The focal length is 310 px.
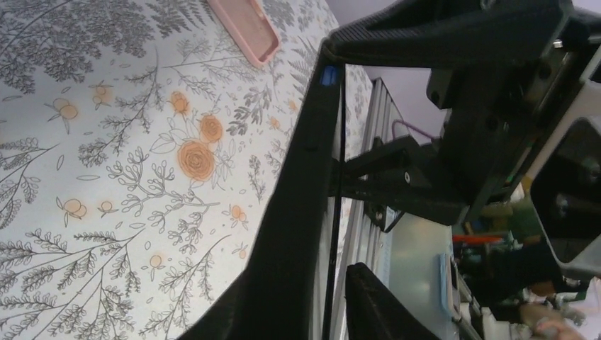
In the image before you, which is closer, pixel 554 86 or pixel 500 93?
pixel 554 86

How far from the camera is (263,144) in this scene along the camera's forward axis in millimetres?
369

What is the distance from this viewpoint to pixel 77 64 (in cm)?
22.3

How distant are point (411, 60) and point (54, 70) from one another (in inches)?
9.21

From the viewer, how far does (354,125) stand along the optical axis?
601 mm

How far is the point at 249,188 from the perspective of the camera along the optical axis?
13.15 inches

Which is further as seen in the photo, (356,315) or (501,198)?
(501,198)

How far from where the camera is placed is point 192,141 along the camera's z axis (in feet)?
0.948

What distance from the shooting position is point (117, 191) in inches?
8.87

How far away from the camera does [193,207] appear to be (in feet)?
0.895

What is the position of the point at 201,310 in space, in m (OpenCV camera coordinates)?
(-0.084, 0.119, 0.257)

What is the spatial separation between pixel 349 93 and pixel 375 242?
0.293 metres

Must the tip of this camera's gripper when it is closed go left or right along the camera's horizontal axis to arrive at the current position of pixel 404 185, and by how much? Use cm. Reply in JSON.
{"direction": "right", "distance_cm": 5.9}

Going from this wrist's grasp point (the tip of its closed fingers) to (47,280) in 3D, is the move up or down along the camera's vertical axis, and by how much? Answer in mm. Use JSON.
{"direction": "down", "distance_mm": 32}

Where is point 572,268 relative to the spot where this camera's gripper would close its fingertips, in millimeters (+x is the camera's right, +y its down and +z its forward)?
(96, 1, 15)

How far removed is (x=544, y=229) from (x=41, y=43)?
0.310m

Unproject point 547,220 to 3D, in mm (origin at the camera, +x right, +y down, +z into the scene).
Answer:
(101, 21, 125)

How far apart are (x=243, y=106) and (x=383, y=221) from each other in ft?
1.158

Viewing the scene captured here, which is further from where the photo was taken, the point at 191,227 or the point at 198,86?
the point at 198,86

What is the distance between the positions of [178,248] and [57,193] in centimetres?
9.5

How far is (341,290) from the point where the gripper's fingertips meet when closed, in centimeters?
37.0

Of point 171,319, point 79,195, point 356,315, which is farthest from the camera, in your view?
point 171,319

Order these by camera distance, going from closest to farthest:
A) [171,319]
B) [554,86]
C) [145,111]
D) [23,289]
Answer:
[554,86]
[23,289]
[171,319]
[145,111]

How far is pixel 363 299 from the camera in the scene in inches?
2.80

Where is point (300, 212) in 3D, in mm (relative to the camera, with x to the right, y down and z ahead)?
(0, 11, 74)

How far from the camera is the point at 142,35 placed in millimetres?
271

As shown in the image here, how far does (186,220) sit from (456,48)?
23.6cm
